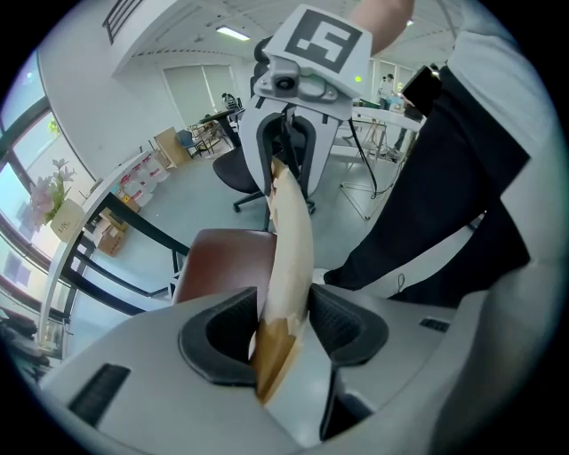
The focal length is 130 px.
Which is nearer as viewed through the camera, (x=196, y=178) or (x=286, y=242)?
(x=286, y=242)

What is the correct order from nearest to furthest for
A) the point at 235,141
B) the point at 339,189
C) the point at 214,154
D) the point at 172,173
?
the point at 235,141 < the point at 339,189 < the point at 172,173 < the point at 214,154

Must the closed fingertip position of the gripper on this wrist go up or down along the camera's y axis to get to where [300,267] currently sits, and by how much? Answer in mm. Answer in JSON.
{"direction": "up", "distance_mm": 23}

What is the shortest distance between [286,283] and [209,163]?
252.0 cm

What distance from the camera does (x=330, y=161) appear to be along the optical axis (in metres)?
1.42

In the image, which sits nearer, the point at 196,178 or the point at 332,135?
the point at 332,135

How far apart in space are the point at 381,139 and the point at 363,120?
0.36 m

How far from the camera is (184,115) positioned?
240.7cm

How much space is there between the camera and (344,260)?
0.76 m

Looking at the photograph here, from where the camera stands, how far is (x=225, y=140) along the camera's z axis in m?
3.17

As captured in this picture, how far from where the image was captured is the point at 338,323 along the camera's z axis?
0.06 m

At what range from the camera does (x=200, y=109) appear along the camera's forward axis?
2.85m

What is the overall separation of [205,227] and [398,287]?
150.2 cm

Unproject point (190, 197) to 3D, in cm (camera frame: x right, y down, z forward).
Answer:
(-111.5, -30.8, 143.1)

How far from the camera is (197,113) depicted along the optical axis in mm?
2809

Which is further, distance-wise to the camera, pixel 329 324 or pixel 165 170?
pixel 165 170

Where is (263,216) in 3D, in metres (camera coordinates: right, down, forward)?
(-0.150, -0.053, 1.054)

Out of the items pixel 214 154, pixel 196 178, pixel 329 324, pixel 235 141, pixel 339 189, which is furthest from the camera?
pixel 214 154

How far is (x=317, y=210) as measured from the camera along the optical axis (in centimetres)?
101.6

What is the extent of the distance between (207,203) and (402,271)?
5.805 ft

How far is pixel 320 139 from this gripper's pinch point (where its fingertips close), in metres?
0.15

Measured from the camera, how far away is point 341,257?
30.32 inches

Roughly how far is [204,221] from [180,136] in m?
2.92

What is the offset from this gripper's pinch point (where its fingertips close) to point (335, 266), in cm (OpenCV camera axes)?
(30.8, 20.4, 63.4)

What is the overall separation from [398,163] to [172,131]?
4.35m

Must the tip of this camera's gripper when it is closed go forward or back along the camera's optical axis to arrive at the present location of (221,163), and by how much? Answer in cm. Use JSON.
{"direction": "forward", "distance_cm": 68.5}

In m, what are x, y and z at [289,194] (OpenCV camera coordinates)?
(0.006, -0.024, 0.109)
